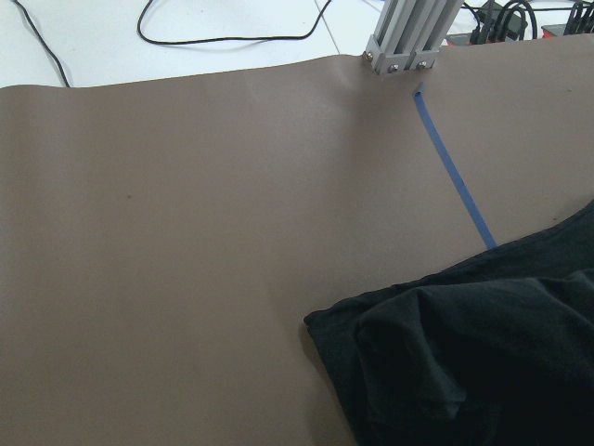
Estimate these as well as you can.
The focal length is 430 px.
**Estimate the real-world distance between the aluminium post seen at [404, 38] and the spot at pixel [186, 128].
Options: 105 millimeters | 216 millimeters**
216 millimeters

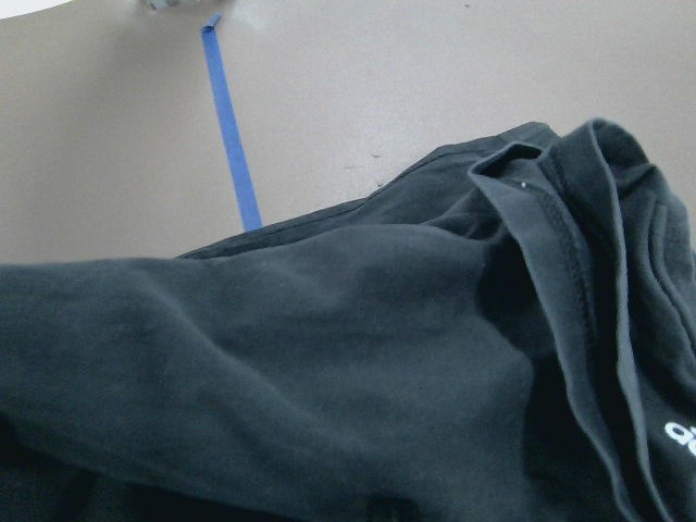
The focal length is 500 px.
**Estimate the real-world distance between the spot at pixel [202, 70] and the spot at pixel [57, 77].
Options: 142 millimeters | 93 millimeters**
93 millimeters

